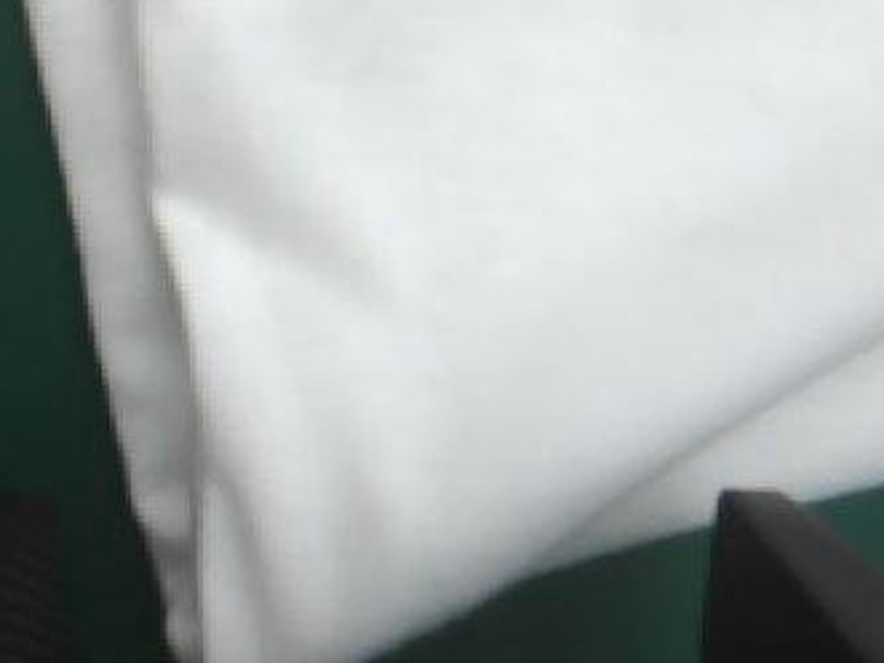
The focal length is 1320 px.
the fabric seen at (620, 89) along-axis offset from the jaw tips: 2.7 cm
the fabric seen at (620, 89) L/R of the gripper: right
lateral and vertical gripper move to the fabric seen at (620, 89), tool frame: 2.3 cm to the right / 3.9 cm up
